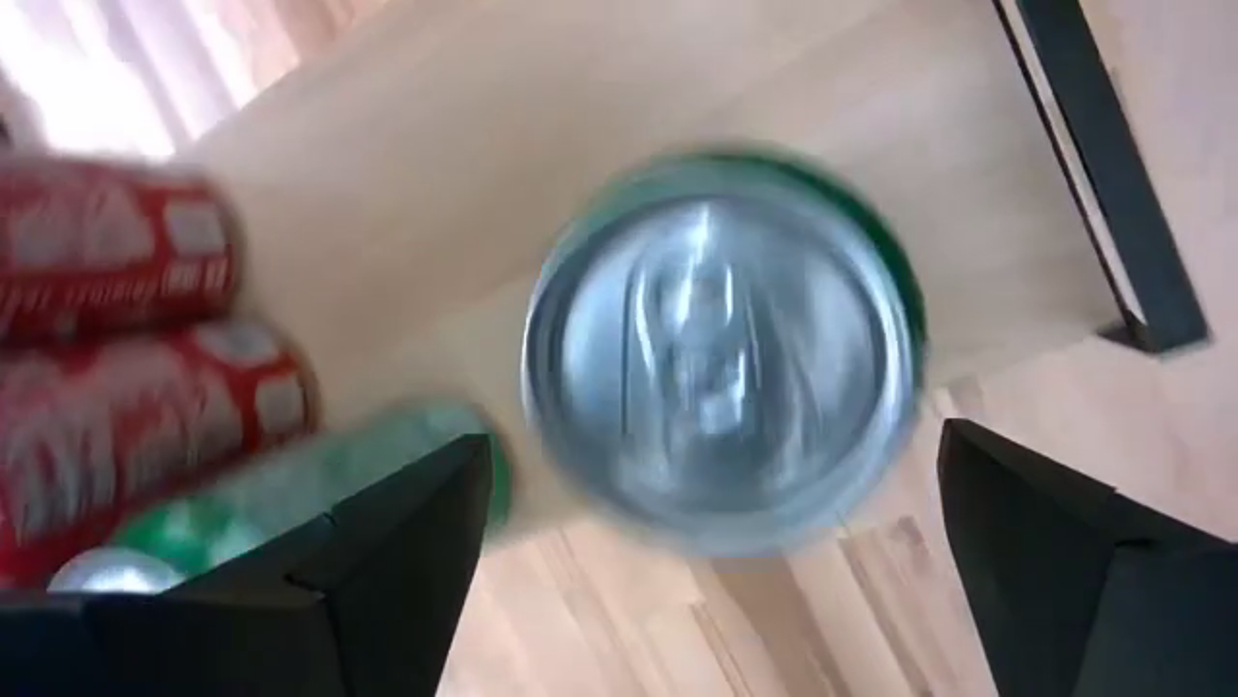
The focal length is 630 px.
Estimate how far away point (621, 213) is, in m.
0.090
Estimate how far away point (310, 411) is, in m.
0.253
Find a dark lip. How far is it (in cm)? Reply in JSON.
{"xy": [1103, 175], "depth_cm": 14.7}
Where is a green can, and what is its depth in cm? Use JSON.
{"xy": [720, 349], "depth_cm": 8.9}
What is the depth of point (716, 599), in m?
0.380
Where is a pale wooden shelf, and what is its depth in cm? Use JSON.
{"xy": [484, 134], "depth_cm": 21.7}
